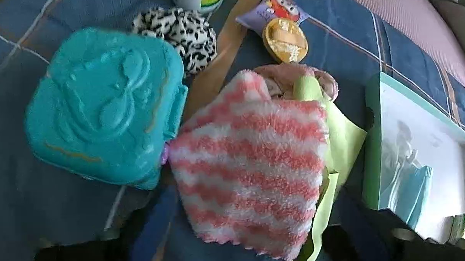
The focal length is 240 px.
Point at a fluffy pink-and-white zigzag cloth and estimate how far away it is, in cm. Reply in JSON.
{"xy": [247, 160], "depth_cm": 14.0}
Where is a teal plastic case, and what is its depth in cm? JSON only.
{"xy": [104, 111], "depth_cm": 8.8}
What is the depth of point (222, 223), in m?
0.14
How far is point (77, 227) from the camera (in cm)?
12.3
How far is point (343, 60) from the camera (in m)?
0.27
